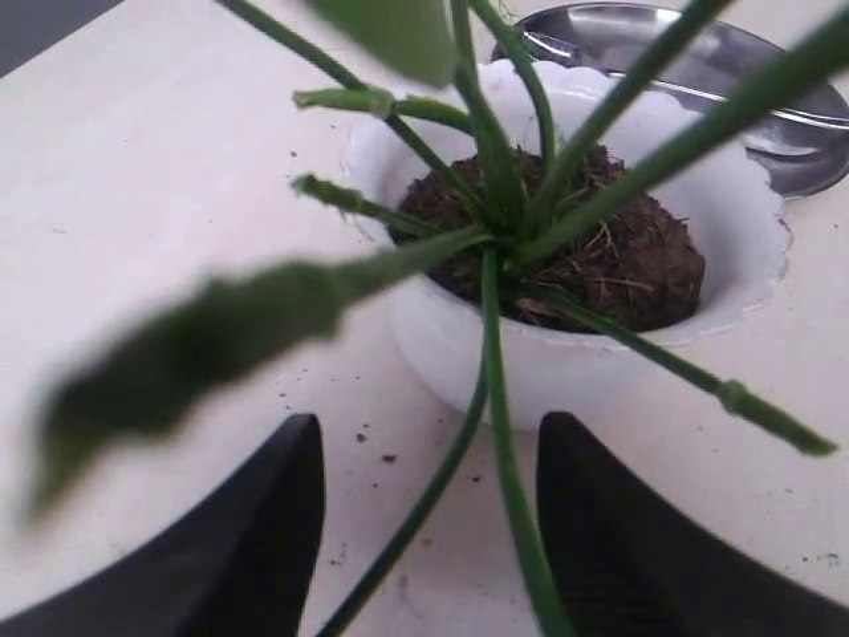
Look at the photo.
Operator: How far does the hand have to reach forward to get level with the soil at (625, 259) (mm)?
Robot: Approx. 86 millimeters
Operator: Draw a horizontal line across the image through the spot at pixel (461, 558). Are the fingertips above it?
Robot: Yes
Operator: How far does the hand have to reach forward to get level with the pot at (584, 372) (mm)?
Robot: Approx. 49 millimeters
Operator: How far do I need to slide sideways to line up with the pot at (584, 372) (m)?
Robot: Right: 0.040 meters
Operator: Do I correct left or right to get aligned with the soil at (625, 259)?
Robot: Right
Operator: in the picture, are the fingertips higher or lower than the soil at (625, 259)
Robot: Lower
